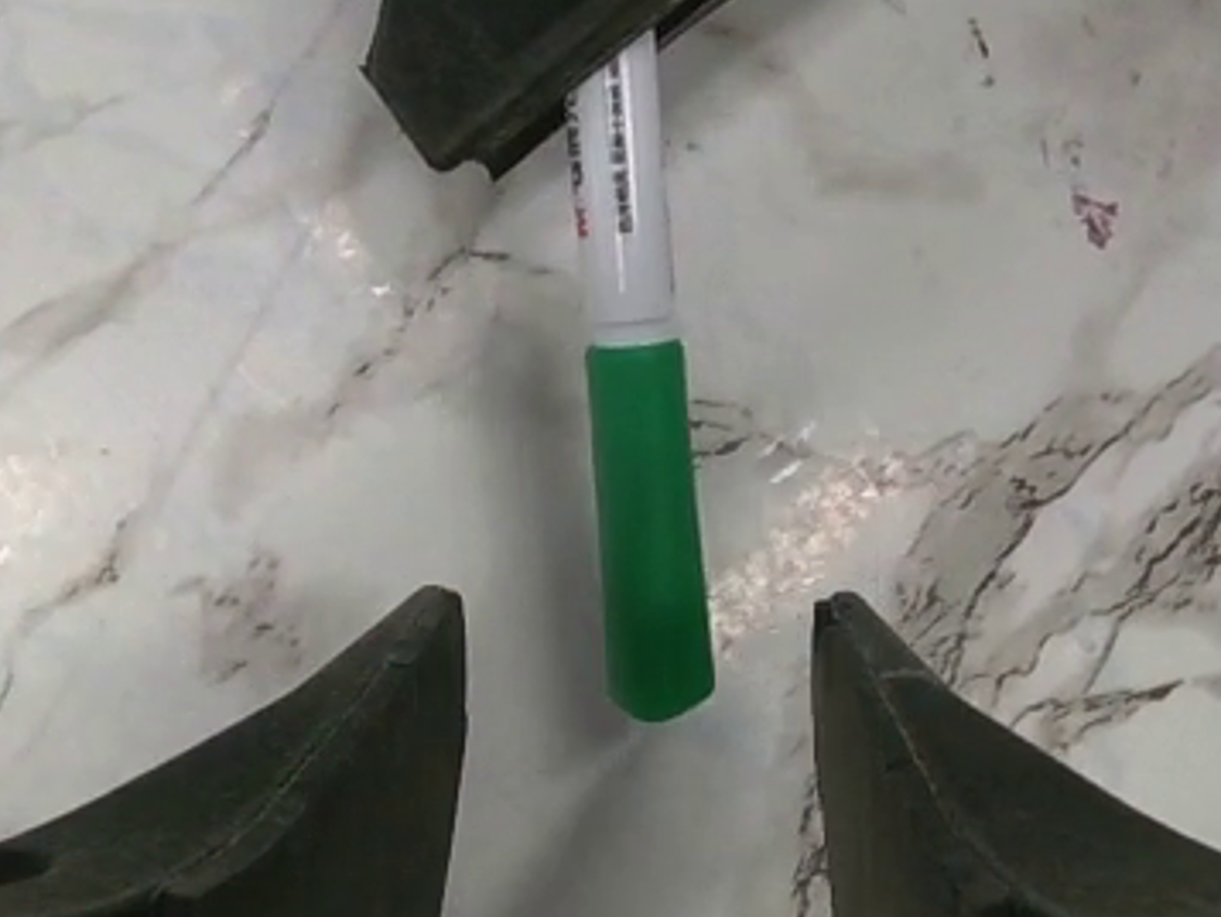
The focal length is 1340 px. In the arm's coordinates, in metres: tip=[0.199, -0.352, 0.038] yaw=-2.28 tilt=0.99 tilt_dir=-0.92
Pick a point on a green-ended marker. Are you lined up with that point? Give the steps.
Green-ended marker: at (661, 665)
Going straight down, the gripper lands at: (639, 626)
Offset right in the image ≈ 0.002 m
Offset up in the image ≈ -0.005 m
Image right, in the arm's axes = (cos(yaw), sin(yaw)) = (cos(-2.28), sin(-2.28)) = (-0.651, -0.759)
Image up, in the arm's axes = (-sin(yaw), cos(yaw)) = (0.759, -0.651)
Move = offset right * image right + offset up * image up = 0.002 * (-0.651, -0.759) + (-0.005) * (0.759, -0.651) = (-0.005, 0.002) m
Target = tip + move = (0.199, -0.352) + (-0.005, 0.002) = (0.194, -0.350) m
Length of the move = sqrt((-0.005)^2 + 0.002^2) = 0.005 m
Lined up (within 0.02 m)? 0.005 < 0.02, so yes
